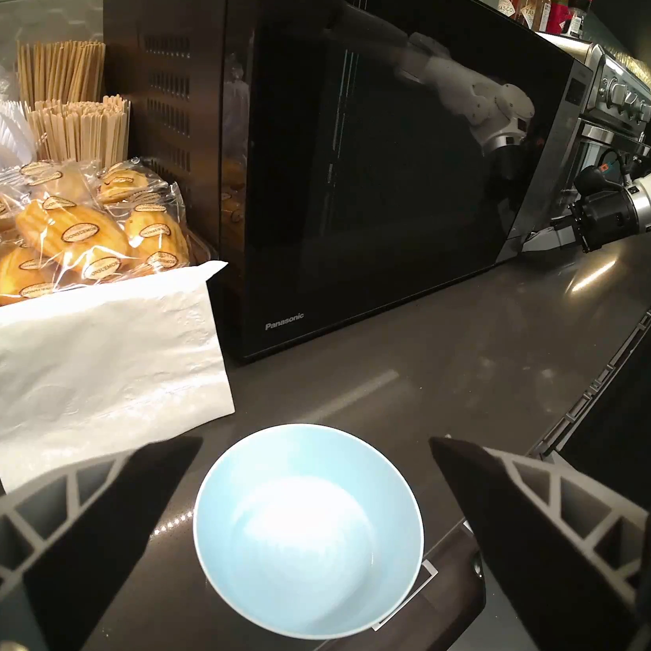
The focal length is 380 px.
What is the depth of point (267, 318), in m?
0.316
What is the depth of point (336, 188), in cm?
28.0
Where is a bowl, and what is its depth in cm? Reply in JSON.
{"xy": [308, 531], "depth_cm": 22.9}
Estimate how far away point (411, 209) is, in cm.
35.4
